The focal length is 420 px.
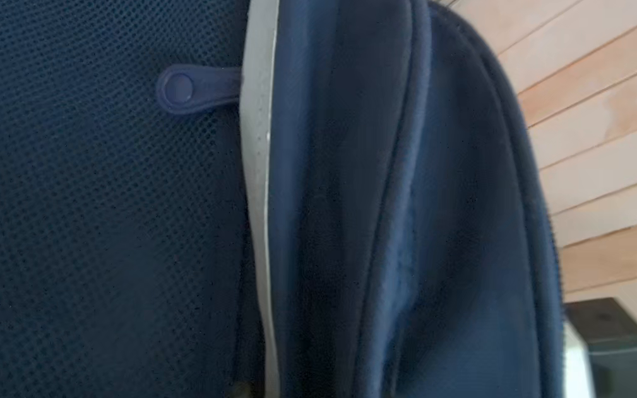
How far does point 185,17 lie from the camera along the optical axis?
0.13 m

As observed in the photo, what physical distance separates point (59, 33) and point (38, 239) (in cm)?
6.2

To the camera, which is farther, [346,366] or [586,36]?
[586,36]

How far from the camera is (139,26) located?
13.1 centimetres

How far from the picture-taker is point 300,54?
119 millimetres

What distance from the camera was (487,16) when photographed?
0.72 metres

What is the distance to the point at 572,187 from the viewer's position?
0.69 metres

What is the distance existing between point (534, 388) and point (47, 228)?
130mm

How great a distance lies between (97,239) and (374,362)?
3.35 inches

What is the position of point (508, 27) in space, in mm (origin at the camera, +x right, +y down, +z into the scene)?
(319, -272, 698)

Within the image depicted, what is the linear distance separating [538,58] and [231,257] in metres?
0.71

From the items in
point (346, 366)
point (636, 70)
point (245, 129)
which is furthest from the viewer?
point (636, 70)

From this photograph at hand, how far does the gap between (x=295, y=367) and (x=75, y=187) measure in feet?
0.26

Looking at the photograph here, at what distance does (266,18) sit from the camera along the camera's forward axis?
12.0cm

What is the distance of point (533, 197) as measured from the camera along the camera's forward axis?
0.331 feet

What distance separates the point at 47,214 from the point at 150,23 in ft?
0.21

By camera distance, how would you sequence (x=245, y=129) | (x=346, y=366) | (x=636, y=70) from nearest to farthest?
(x=346, y=366) < (x=245, y=129) < (x=636, y=70)

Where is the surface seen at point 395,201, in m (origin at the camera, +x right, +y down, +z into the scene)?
(0.017, 0.000, 0.094)

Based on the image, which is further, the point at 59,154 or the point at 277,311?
the point at 59,154

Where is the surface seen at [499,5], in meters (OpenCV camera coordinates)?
(0.307, -0.308, 0.699)

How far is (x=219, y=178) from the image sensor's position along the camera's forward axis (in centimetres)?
12.5

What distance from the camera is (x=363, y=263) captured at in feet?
0.31

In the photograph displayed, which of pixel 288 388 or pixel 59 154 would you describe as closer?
pixel 288 388
